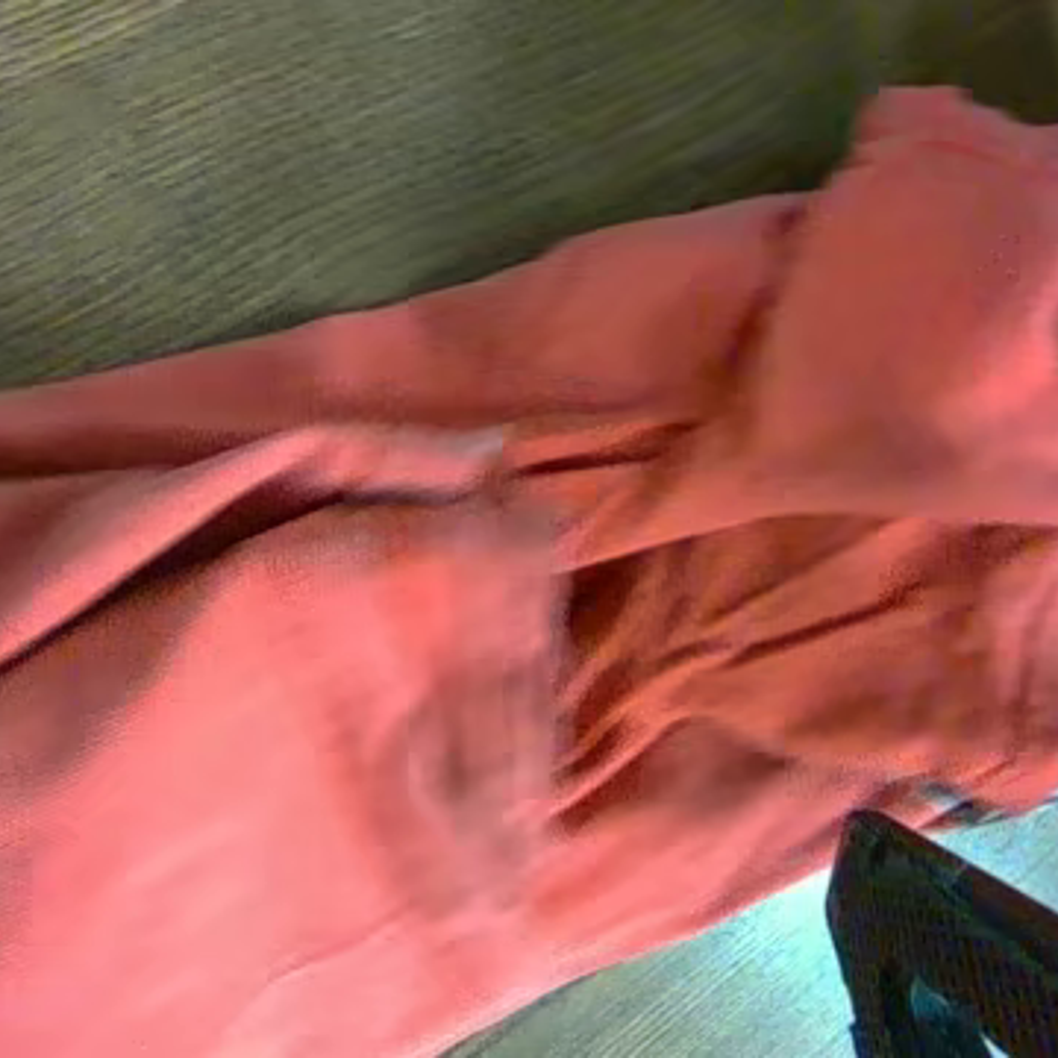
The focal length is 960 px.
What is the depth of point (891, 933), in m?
0.084
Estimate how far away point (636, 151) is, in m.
0.251
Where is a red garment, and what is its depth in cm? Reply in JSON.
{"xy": [509, 621], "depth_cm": 22.3}
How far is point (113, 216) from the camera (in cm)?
21.1
